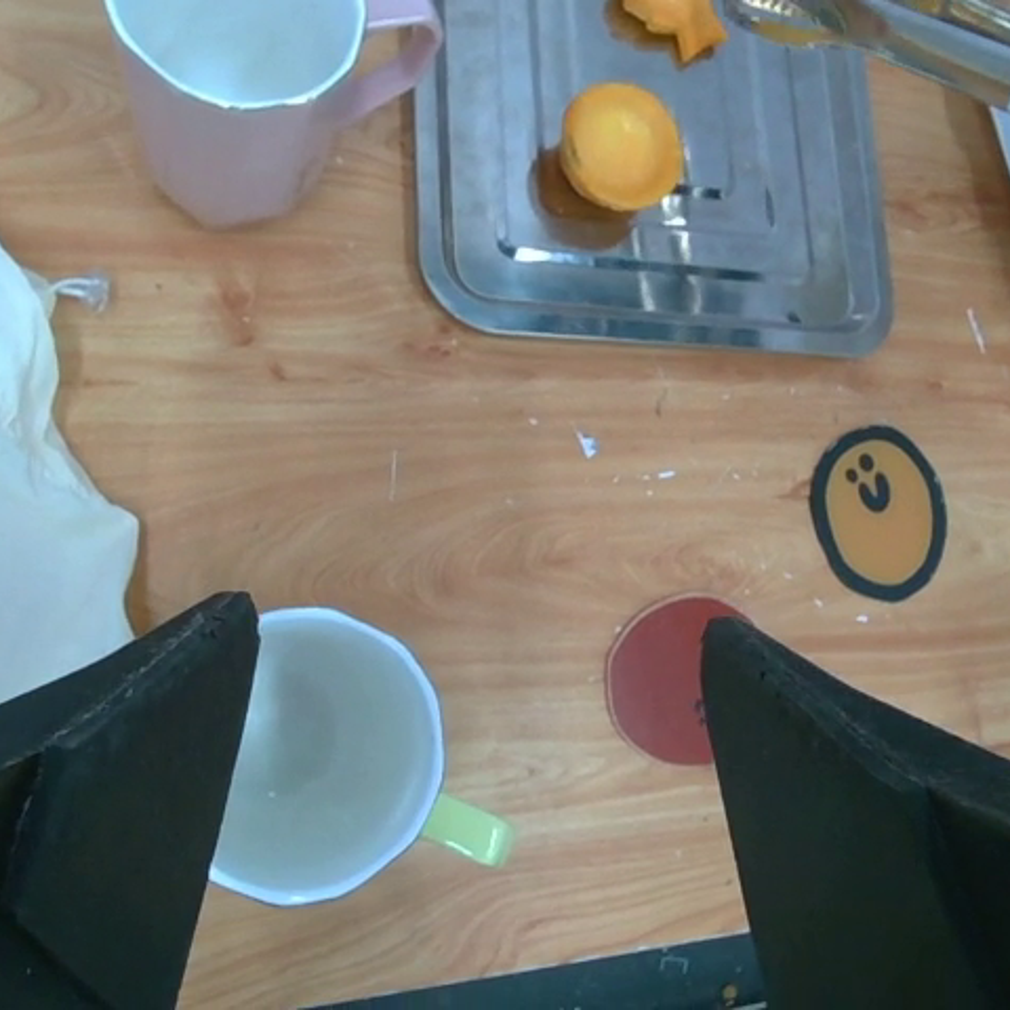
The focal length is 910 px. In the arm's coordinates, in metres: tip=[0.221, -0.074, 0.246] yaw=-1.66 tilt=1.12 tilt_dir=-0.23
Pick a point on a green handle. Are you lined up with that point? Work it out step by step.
Green handle: at (468, 830)
Spot straight below the gripper: (354, 670)
Gap right in the image ≈ 0.064 m
Gap up in the image ≈ -0.060 m
Image right, in the arm's axes = (cos(yaw), sin(yaw)) = (cos(-1.66), sin(-1.66)) = (-0.089, -0.996)
Image up, in the arm's axes = (-sin(yaw), cos(yaw)) = (0.996, -0.089)
Move = gap right * image right + gap up * image up = 0.064 * (-0.089, -0.996) + (-0.060) * (0.996, -0.089) = (-0.065, -0.058) m
Goal = tip + move = (0.221, -0.074) + (-0.065, -0.058) = (0.156, -0.132) m
Length of the move = sqrt((-0.065)^2 + (-0.058)^2) = 0.087 m
Lined up (within 0.02 m)? 0.087 >= 0.02, so no
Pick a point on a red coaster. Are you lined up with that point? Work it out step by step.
Red coaster: at (653, 661)
Spot straight below the gripper: (354, 670)
Gap right in the image ≈ 0.150 m
Gap up in the image ≈ 0.013 m
Image right, in the arm's axes = (cos(yaw), sin(yaw)) = (cos(-1.66), sin(-1.66)) = (-0.089, -0.996)
Image up, in the arm's axes = (-sin(yaw), cos(yaw)) = (0.996, -0.089)
Move = gap right * image right + gap up * image up = 0.150 * (-0.089, -0.996) + 0.013 * (0.996, -0.089) = (0.000, -0.151) m
Goal = tip + move = (0.221, -0.074) + (0.000, -0.151) = (0.221, -0.225) m
Length of the move = sqrt(0.000^2 + (-0.151)^2) = 0.151 m
Lined up (within 0.02 m)? 0.151 >= 0.02, so no
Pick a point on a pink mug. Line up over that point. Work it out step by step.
Pink mug: at (238, 64)
Spot straight below the gripper: (354, 670)
Gap right in the image ≈ -0.054 m
Gap up in the image ≈ 0.252 m
Image right, in the arm's axes = (cos(yaw), sin(yaw)) = (cos(-1.66), sin(-1.66)) = (-0.089, -0.996)
Image up, in the arm's axes = (-sin(yaw), cos(yaw)) = (0.996, -0.089)
Move = gap right * image right + gap up * image up = -0.054 * (-0.089, -0.996) + 0.252 * (0.996, -0.089) = (0.256, 0.031) m
Goal = tip + move = (0.221, -0.074) + (0.256, 0.031) = (0.477, -0.043) m
Length of the move = sqrt(0.256^2 + 0.031^2) = 0.258 m
Lined up already (within 0.02 m)? 0.258 >= 0.02, so no
